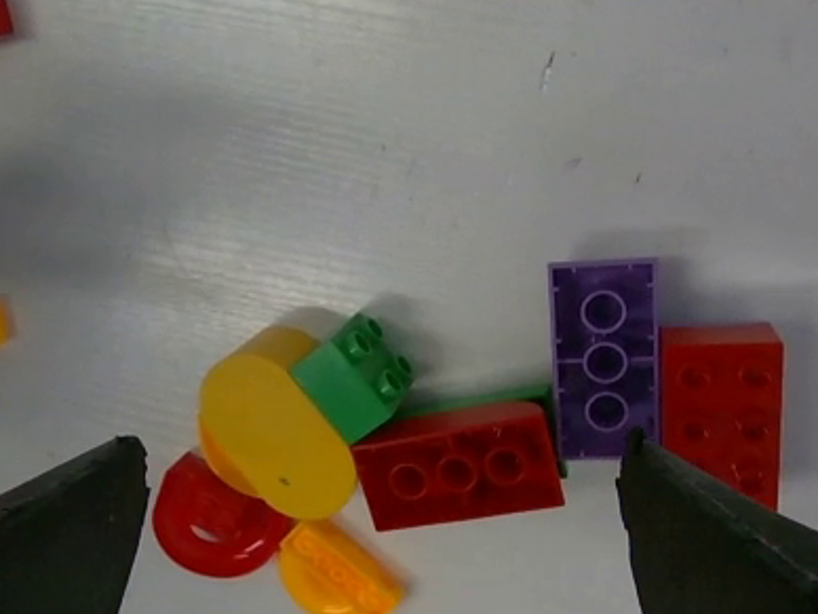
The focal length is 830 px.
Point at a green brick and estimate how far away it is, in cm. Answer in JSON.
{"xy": [353, 376], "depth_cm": 26.1}
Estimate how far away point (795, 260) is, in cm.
25.1
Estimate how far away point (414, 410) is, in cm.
29.4
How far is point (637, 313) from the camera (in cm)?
24.7
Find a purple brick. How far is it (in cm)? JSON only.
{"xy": [606, 319], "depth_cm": 25.0}
